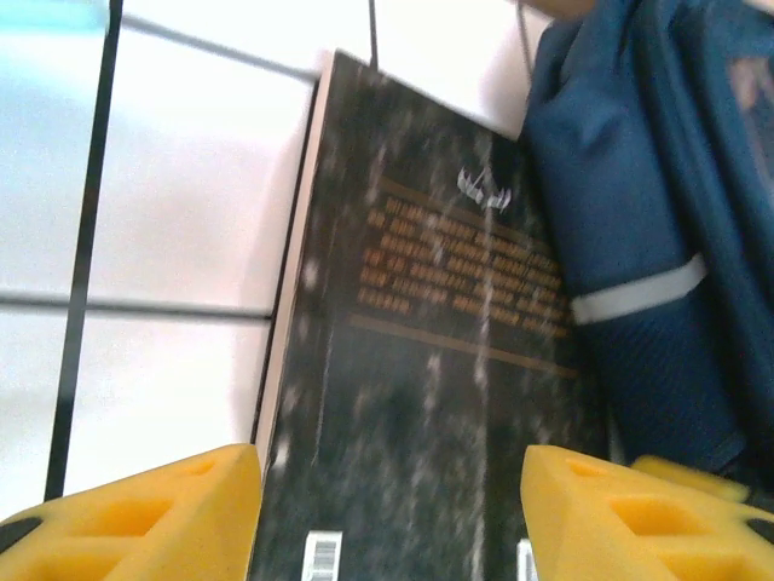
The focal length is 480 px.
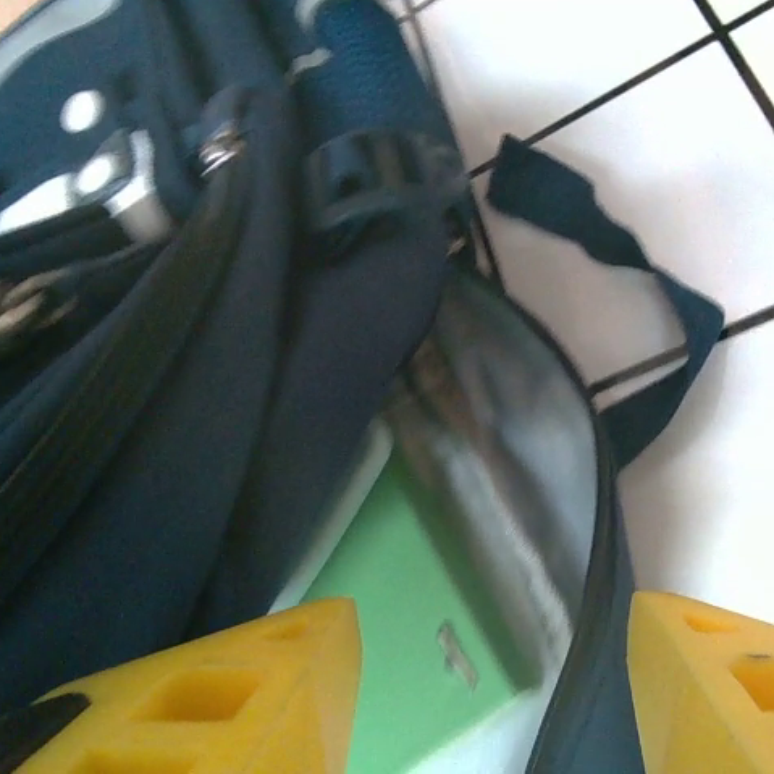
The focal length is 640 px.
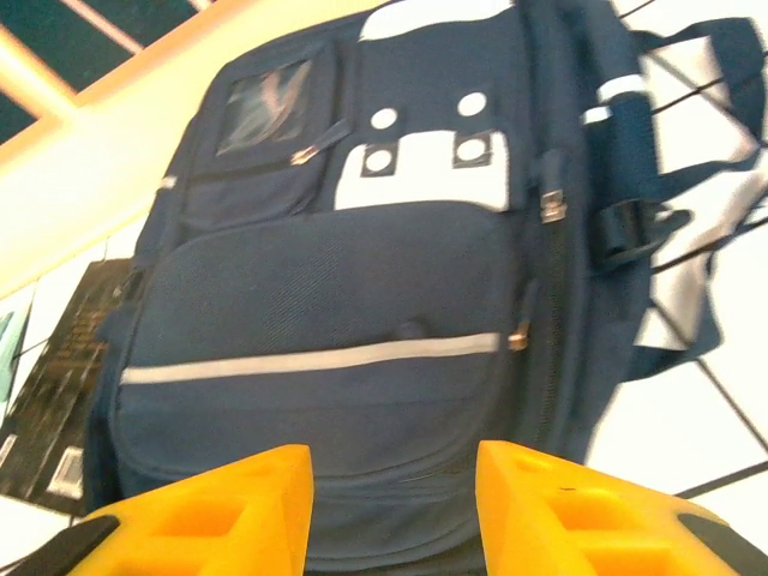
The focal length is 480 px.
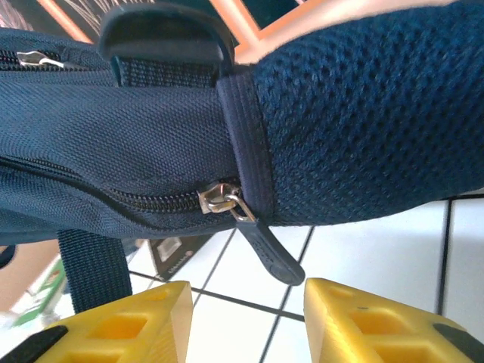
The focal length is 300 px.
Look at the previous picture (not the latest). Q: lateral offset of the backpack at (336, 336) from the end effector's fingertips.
Left by 2.7 centimetres.
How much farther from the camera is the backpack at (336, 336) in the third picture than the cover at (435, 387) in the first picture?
8.1 centimetres.
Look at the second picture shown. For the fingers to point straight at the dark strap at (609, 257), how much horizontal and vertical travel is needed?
Right by 4.0 centimetres, up by 1.9 centimetres.
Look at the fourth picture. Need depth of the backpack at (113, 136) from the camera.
7.5 centimetres.
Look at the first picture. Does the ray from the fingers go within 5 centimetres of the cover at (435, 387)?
Yes.
